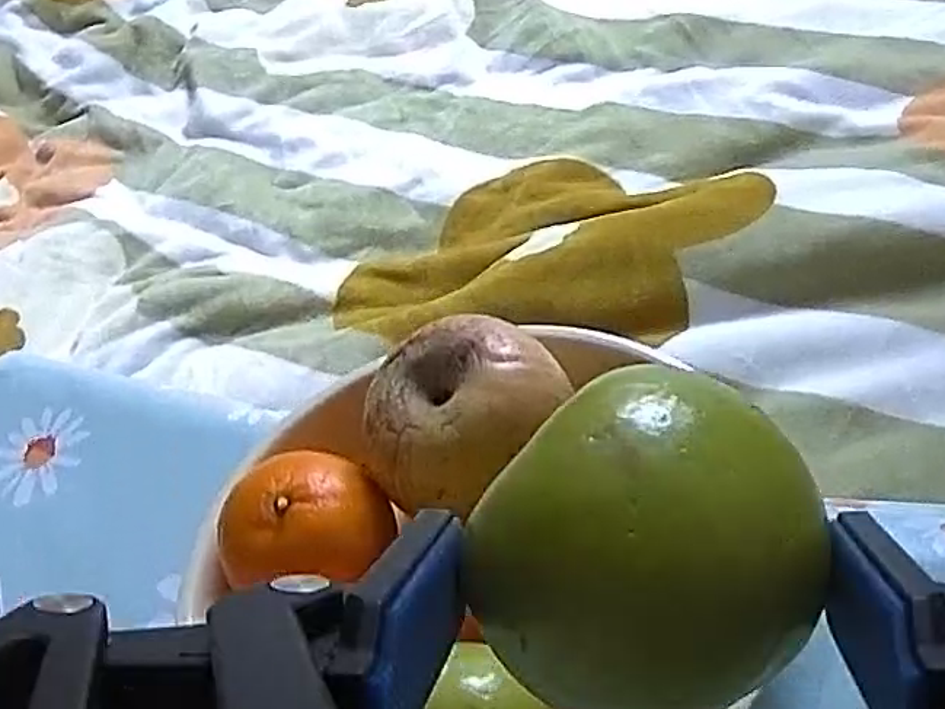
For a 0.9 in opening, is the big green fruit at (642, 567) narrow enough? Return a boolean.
false
